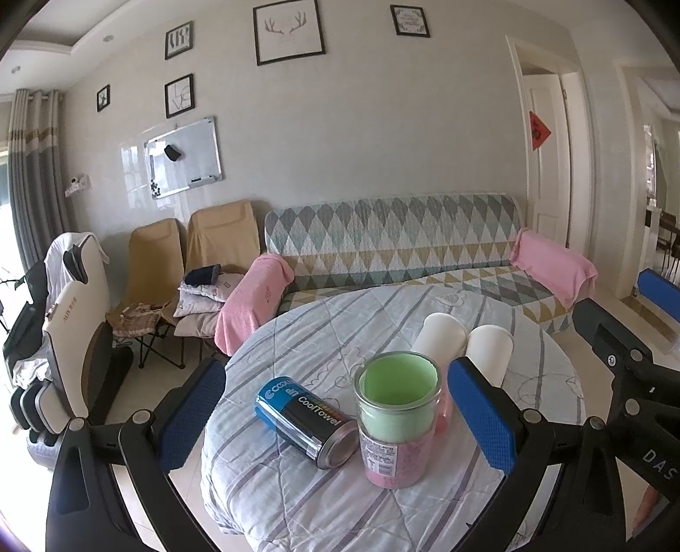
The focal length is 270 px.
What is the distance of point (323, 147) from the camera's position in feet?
4.76

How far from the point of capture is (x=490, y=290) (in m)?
1.20

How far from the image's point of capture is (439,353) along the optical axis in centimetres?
32.0

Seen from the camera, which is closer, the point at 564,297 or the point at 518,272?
the point at 564,297

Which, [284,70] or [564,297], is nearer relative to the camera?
[564,297]

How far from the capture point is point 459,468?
0.664 ft

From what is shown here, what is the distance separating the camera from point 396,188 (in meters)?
1.55

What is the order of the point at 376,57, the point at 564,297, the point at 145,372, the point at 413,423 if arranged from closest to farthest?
the point at 413,423, the point at 564,297, the point at 376,57, the point at 145,372

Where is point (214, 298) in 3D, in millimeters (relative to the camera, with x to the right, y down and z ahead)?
(-650, 116, 1289)

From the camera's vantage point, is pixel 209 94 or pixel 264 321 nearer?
pixel 264 321

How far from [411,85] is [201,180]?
4.756 feet

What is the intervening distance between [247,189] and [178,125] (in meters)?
0.70

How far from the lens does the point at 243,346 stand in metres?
0.46

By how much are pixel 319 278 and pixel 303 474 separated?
1262 millimetres

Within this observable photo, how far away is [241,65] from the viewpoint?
3.990ft

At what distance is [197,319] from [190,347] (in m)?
0.55

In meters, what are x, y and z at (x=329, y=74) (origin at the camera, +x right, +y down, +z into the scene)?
(-0.058, -1.207, 1.278)

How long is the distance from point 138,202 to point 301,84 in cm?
139.6

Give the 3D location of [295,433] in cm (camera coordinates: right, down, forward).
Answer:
(-4.3, 15.6, 23.3)

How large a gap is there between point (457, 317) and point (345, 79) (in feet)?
4.96

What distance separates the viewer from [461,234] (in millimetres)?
1432

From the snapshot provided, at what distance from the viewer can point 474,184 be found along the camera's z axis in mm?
1536

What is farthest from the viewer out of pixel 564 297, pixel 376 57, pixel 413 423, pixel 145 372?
pixel 145 372
